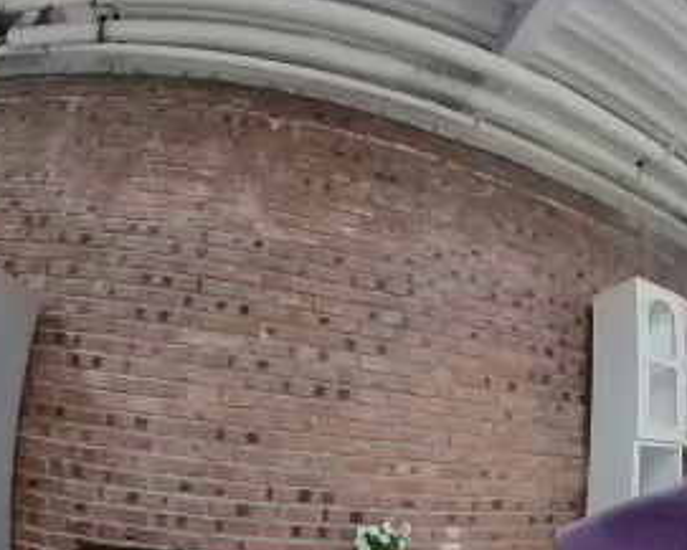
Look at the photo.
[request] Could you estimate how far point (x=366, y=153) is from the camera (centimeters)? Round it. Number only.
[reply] 165
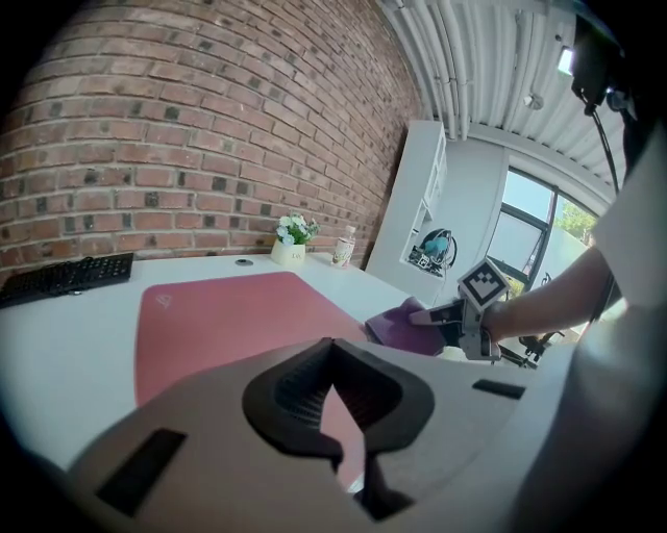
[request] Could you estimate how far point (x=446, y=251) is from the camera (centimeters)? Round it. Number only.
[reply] 128
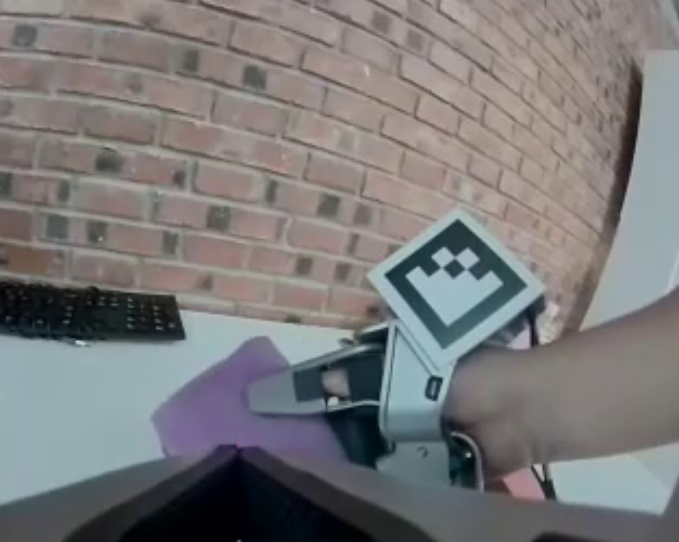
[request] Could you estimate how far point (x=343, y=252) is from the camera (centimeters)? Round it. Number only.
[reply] 64
